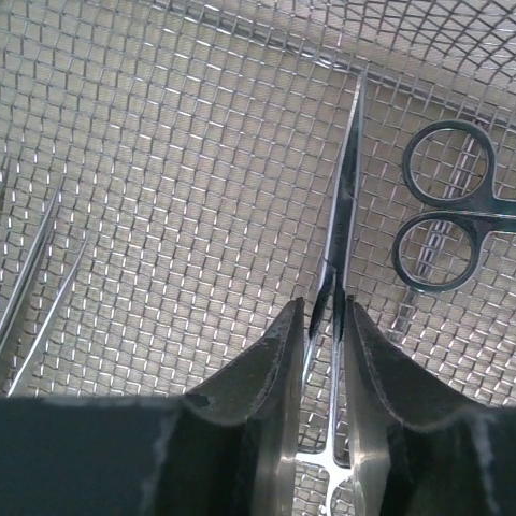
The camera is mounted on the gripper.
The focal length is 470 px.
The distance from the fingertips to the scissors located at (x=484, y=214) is 5.9 centimetres.
